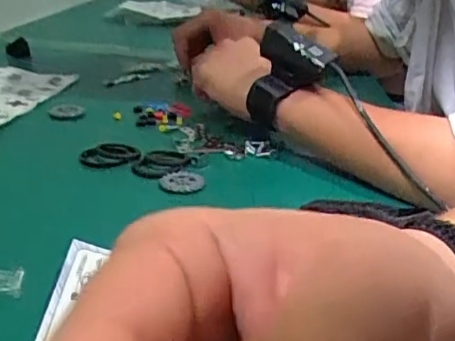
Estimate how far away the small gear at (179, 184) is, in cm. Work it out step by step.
Edge pixels: (158, 183), (205, 183)
Actual size ≈ 3.6 cm
Apparent size = 205 - 158 = 47 px
Focal length ≈ 540 px
Distance from the camera = focal length * actual size / apparent size = 540 * 3.6 / 47 = 41.4 cm
